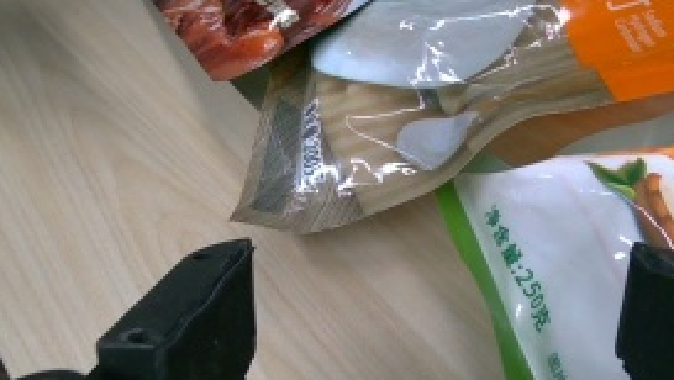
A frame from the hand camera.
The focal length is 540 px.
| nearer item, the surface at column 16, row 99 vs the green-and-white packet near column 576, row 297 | green-and-white packet near column 576, row 297 |
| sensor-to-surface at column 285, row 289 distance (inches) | 7 |
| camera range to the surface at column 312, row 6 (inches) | 8 |
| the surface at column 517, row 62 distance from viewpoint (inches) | 7 |
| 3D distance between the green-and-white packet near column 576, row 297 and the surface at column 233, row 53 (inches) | 6 |
